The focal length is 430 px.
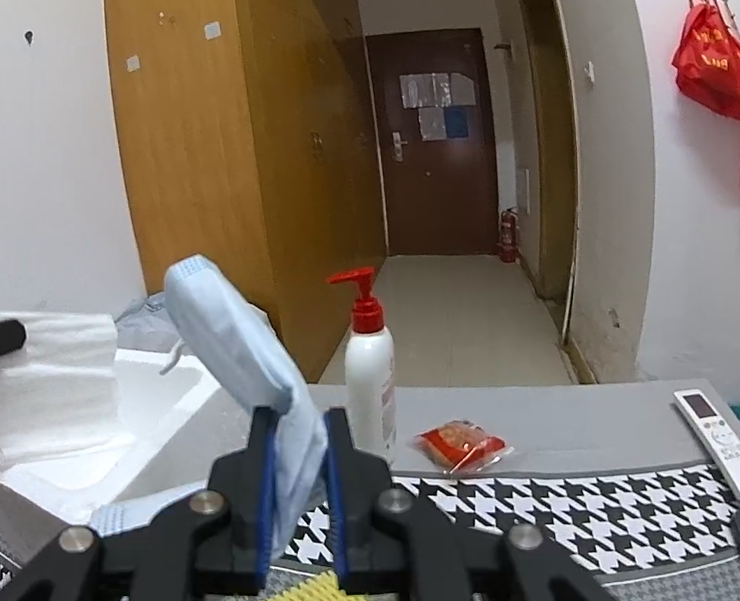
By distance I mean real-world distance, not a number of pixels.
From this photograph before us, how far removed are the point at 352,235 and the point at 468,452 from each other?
2389mm

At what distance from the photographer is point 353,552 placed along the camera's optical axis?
0.214ft

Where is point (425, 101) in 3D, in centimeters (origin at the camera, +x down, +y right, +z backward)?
(-172.9, 54.1, -346.1)

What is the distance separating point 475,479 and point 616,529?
0.495ft

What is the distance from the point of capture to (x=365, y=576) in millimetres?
62

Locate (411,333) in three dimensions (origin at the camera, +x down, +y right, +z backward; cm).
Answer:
(18.7, 23.6, -243.0)

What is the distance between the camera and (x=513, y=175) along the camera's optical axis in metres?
3.550

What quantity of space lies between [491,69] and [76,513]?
12.929 ft

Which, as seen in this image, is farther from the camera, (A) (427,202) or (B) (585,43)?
(A) (427,202)

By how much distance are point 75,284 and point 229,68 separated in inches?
36.04

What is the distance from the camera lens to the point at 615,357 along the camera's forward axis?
1411 mm

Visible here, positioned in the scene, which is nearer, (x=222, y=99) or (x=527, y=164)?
(x=222, y=99)

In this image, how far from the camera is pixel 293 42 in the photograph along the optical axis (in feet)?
5.456

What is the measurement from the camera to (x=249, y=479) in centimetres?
7.9

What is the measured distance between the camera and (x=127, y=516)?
9.5 centimetres

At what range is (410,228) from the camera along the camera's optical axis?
12.766 ft

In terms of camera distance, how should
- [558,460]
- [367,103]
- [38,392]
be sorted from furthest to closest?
[367,103]
[558,460]
[38,392]

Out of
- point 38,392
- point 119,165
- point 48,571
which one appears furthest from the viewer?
point 119,165

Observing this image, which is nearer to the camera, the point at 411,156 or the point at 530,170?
the point at 530,170

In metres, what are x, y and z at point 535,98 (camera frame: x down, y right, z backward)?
(-1.258, 1.092, -2.357)

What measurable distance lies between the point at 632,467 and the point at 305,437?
1.349 ft

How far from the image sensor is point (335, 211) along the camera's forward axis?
229.3 cm

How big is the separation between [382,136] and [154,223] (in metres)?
2.619
